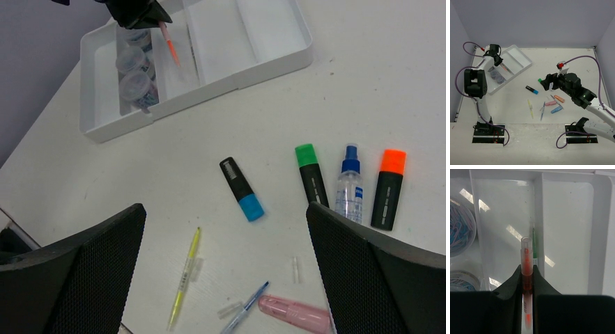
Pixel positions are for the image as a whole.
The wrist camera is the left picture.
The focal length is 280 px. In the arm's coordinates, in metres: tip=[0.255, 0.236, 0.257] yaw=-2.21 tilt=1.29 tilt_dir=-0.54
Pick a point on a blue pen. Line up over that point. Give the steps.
Blue pen: pixel (245, 312)
Where the gripper would land: (285, 252)
Error right in the image: about -0.055 m
Error up in the image: about -0.073 m
Image right, in the arm's axes = (cos(yaw), sin(yaw)) = (cos(-2.21), sin(-2.21)) = (-0.597, -0.803)
Image up, in the arm's axes = (-sin(yaw), cos(yaw)) = (0.803, -0.597)
Move = error right * image right + error up * image up = -0.055 * (-0.597, -0.803) + (-0.073) * (0.803, -0.597) = (-0.026, 0.088) m
Goal = tip + move = (0.255, 0.236) + (-0.026, 0.088) = (0.229, 0.324) m
Length of the move = sqrt((-0.026)^2 + 0.088^2) = 0.092 m
Already lined up (within 0.02 m)? 0.092 >= 0.02, so no
